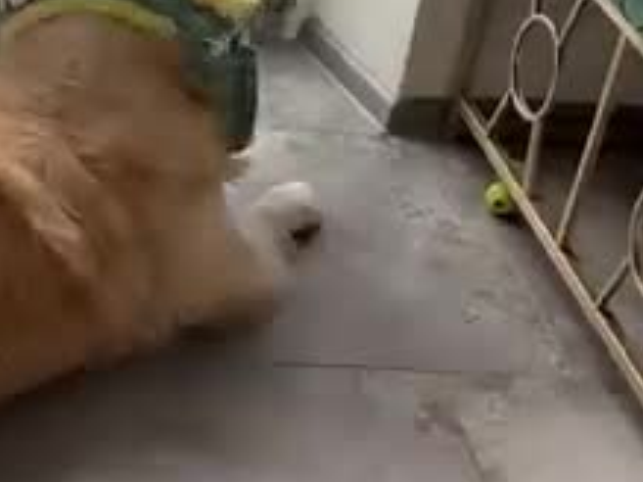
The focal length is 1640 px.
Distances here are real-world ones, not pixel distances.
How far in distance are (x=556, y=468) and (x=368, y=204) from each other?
0.54 metres

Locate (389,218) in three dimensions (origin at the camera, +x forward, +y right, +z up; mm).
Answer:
(2330, 92, 31)

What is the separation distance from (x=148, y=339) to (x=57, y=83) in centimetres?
35

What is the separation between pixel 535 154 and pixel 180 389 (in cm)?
64

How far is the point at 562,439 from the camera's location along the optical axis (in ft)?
6.57

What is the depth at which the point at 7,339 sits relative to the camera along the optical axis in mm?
1735

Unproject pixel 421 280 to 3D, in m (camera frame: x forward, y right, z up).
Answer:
(2.22, 0.13, -0.05)

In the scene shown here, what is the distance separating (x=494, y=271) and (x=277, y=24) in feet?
2.25

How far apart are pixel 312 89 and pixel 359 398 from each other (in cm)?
74

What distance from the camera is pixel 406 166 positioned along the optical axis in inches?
96.8

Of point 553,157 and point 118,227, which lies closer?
point 118,227

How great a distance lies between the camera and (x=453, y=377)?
2.06 metres

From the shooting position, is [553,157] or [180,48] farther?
[553,157]

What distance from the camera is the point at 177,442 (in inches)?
73.8

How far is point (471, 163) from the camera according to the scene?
2494 mm

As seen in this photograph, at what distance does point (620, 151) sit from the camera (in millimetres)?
2606

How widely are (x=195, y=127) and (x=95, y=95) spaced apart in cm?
13

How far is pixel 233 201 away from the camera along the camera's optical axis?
2265 mm

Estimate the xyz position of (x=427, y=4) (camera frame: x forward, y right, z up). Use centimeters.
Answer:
(242, 15, 34)

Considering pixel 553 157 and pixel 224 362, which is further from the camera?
pixel 553 157

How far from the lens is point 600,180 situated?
2.52 meters
